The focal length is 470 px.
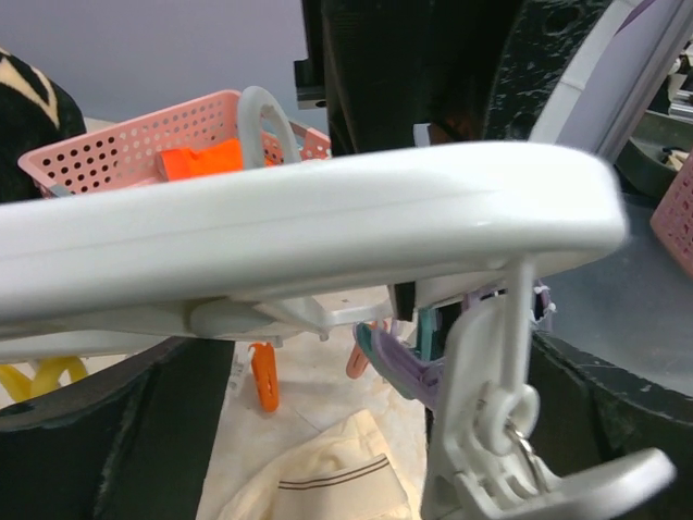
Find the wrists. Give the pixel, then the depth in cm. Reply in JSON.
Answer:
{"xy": [330, 478], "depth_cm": 30.5}

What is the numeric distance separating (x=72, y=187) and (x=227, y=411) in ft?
1.06

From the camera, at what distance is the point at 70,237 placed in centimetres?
5.7

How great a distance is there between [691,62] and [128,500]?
1415 millimetres

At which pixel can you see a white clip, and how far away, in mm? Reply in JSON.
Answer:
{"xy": [483, 435], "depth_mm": 82}

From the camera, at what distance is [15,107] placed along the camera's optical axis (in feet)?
1.53

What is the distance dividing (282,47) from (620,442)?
2.375ft

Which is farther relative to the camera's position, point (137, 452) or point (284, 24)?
point (284, 24)

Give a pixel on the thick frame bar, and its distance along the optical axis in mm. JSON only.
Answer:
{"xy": [255, 232], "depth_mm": 54}

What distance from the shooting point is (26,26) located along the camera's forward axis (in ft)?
2.35

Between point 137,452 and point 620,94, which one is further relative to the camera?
point 620,94

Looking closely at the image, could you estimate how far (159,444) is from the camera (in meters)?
0.10

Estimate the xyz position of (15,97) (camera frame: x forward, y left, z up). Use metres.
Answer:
(0.469, 0.325, 0.160)

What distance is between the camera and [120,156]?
1.873ft

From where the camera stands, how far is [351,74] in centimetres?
11.0

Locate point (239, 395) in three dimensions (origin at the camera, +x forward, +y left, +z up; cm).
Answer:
(41.5, 9.3, -11.9)

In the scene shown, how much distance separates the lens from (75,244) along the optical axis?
0.187 feet

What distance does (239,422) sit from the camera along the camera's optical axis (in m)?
0.40

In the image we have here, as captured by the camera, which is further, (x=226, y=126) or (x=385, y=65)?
(x=226, y=126)

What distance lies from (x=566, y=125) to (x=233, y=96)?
0.51m
